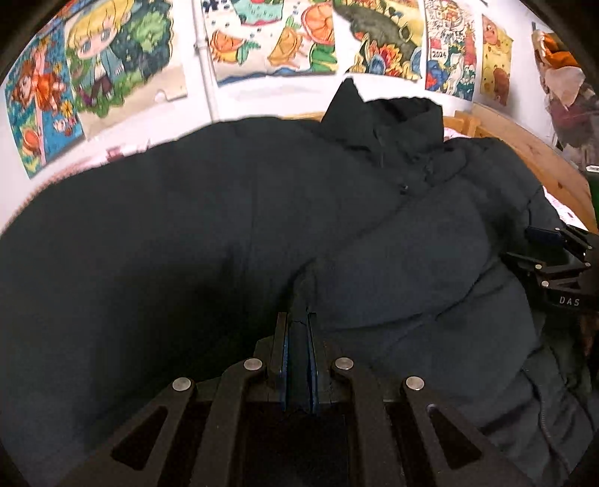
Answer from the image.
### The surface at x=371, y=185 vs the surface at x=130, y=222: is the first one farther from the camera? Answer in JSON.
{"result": true}

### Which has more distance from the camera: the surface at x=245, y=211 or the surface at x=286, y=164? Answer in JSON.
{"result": "surface at x=286, y=164"}

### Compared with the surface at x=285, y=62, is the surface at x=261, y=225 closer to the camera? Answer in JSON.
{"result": true}

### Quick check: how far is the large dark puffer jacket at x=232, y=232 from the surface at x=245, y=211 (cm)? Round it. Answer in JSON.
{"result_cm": 2}

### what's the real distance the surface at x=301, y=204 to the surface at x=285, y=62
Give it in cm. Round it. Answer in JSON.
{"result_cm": 40}

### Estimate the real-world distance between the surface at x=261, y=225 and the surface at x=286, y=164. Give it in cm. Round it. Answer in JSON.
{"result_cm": 6}

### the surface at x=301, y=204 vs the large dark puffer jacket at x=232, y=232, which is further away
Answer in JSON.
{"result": "surface at x=301, y=204"}

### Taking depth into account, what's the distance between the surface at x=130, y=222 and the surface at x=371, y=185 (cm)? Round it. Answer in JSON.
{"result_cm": 20}

